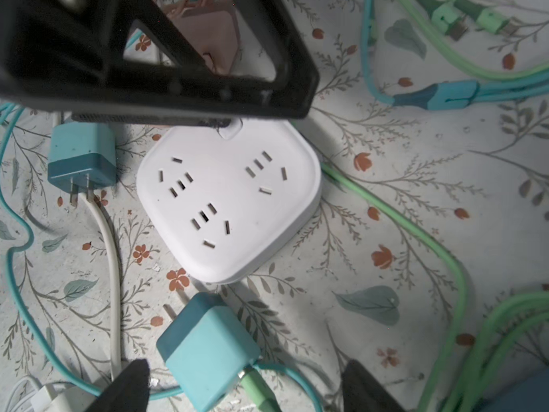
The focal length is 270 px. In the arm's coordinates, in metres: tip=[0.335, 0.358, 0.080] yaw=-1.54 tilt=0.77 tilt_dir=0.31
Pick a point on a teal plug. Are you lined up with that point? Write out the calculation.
Teal plug: pixel (208, 357)
Spot straight below the gripper: (273, 342)
Offset right in the picture: about -0.030 m
Offset up in the picture: about -0.004 m
Picture right, in the arm's axes = (cos(yaw), sin(yaw)) = (cos(-1.54), sin(-1.54)) = (0.031, -1.000)
Picture up, in the arm's axes = (-sin(yaw), cos(yaw)) = (1.000, 0.031)
Move = offset right * picture right + offset up * picture up = -0.030 * (0.031, -1.000) + (-0.004) * (1.000, 0.031) = (-0.005, 0.030) m
Target = tip + move = (0.335, 0.358) + (-0.005, 0.030) = (0.330, 0.388) m
Distance to move = sqrt((-0.005)^2 + 0.030^2) = 0.030 m
Lined up (within 0.02 m)? 0.030 >= 0.02, so no
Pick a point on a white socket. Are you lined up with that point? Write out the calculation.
White socket: pixel (228, 204)
Spot straight below the gripper: (273, 342)
Offset right in the picture: about -0.019 m
Offset up in the picture: about 0.073 m
Picture right, in the arm's axes = (cos(yaw), sin(yaw)) = (cos(-1.54), sin(-1.54)) = (0.031, -1.000)
Picture up, in the arm's axes = (-sin(yaw), cos(yaw)) = (1.000, 0.031)
Move = offset right * picture right + offset up * picture up = -0.019 * (0.031, -1.000) + 0.073 * (1.000, 0.031) = (0.072, 0.021) m
Target = tip + move = (0.335, 0.358) + (0.072, 0.021) = (0.407, 0.379) m
Distance to move = sqrt(0.072^2 + 0.021^2) = 0.075 m
Lined up (within 0.02 m)? 0.075 >= 0.02, so no
